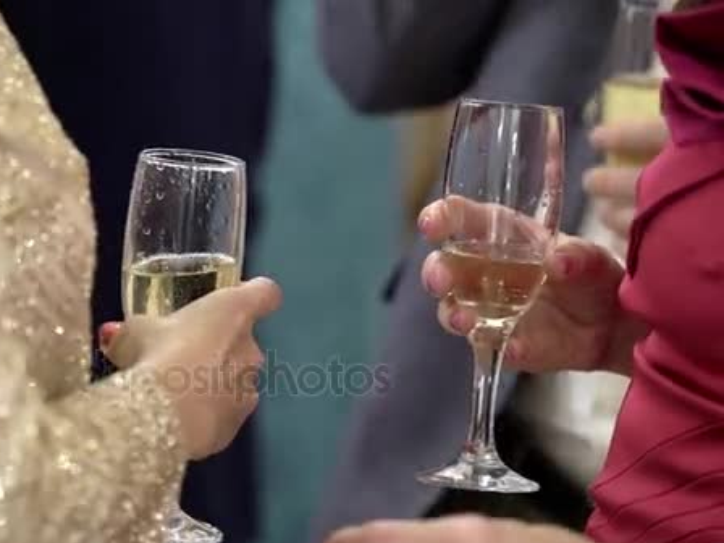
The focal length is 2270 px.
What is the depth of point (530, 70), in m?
1.513
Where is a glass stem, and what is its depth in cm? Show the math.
Pixel: (485, 387)
Opposite edges: (479, 461), (492, 322)
Size in pixels = √((492 − 479)² + (461 − 322)²) = 140 px
True size ≈ 7.0 cm
Distance = focal length × true size / size in pixels = 2270 × 7.0 / 140 = 113.5 cm
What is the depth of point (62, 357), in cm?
90.8
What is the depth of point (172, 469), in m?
0.926
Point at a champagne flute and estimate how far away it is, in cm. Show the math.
Pixel: (496, 256)
Opposite edges: (477, 488), (509, 104)
Size in pixels = √((509 − 477)² + (488 − 104)²) = 385 px
True size ≈ 18.7 cm
Distance = focal length × true size / size in pixels = 2270 × 18.7 / 385 = 110.3 cm
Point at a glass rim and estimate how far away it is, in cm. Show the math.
Pixel: (191, 159)
Opposite edges: (141, 154), (244, 164)
Size in pixels = √((244 − 141)² + (164 − 154)²) = 103 px
True size ≈ 4.9 cm
Distance = focal length × true size / size in pixels = 2270 × 4.9 / 103 = 108.0 cm
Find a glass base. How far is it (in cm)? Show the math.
Pixel: (479, 475)
Opposite edges: (419, 474), (538, 484)
Size in pixels = √((538 − 419)² + (484 − 474)²) = 119 px
True size ≈ 6.0 cm
Distance = focal length × true size / size in pixels = 2270 × 6.0 / 119 = 114.5 cm
